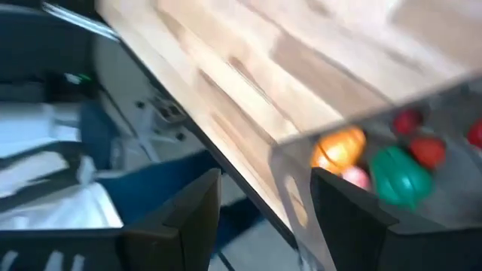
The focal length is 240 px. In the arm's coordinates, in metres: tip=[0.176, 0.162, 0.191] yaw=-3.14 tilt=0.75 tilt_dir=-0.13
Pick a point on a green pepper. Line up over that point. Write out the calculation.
Green pepper: pixel (402, 179)
Spot straight below the gripper: (387, 116)
Error right in the picture ≈ 0.029 m
Error up in the picture ≈ -0.046 m
Picture right, in the arm's axes = (cos(yaw), sin(yaw)) = (cos(-3.14), sin(-3.14)) = (-1.000, -0.002)
Picture up, in the arm's axes = (-sin(yaw), cos(yaw)) = (0.002, -1.000)
Move = error right × picture right + error up × picture up = 0.029 × (-1.000, -0.002) + (-0.046) × (0.002, -1.000) = (-0.029, 0.046) m
Goal = tip + move = (0.176, 0.162) + (-0.029, 0.046) = (0.147, 0.208) m
Distance to move = √((-0.029)² + 0.046²) = 0.054 m
Lined up before the move (within 0.02 m)? 0.054 ≥ 0.02, so no
